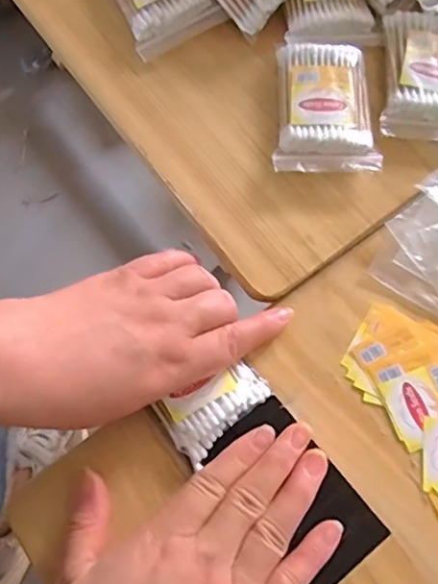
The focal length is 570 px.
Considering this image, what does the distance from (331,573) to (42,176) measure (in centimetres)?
79.4

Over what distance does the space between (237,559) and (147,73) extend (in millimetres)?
295

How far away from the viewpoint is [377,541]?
30.9 centimetres

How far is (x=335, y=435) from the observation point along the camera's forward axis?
1.049 feet

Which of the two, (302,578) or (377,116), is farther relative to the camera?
(377,116)

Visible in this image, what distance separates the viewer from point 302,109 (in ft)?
1.146

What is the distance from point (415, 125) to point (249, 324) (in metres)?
0.166

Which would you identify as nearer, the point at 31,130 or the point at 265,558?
the point at 265,558

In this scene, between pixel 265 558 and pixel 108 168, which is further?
pixel 108 168

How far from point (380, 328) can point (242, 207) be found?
4.29 inches

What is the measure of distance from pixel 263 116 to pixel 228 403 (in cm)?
18.5

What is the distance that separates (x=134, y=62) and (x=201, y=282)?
0.543 ft

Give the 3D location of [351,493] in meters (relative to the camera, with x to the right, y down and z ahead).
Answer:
(0.070, 0.107, 0.315)

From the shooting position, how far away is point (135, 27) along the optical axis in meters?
0.373

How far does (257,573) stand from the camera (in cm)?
28.4

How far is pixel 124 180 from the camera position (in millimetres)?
926

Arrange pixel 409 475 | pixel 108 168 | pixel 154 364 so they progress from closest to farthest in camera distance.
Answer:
pixel 154 364 → pixel 409 475 → pixel 108 168

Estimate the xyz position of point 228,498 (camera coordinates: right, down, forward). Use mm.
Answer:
(4, 104, 295)

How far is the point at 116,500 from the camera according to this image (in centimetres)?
31.0

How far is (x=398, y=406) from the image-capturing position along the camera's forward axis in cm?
32.4

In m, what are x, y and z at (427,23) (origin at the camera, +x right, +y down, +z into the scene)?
(0.136, -0.174, 0.366)

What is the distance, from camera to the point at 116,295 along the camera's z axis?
0.293 meters

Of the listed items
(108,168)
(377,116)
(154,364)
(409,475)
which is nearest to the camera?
(154,364)
